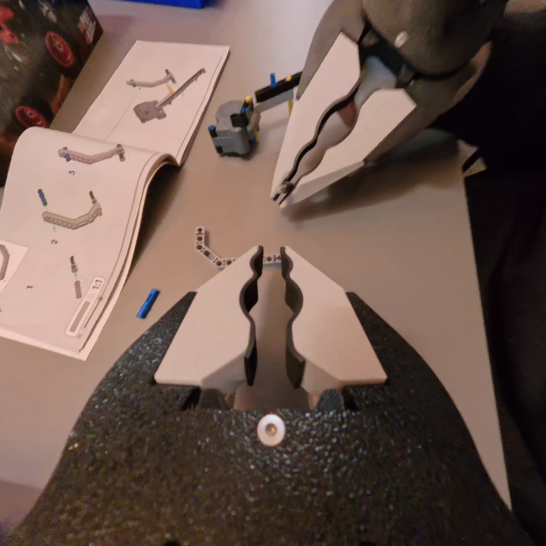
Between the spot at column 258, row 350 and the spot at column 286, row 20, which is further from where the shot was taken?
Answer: It's the spot at column 286, row 20.
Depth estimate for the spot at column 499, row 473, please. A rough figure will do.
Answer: It's 0.14 m away.
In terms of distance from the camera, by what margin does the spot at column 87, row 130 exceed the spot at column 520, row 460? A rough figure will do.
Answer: Looks like 0.09 m.
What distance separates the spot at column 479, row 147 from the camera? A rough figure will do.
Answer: Looks like 0.22 m.
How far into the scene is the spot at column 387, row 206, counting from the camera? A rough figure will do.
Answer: Roughly 0.21 m.
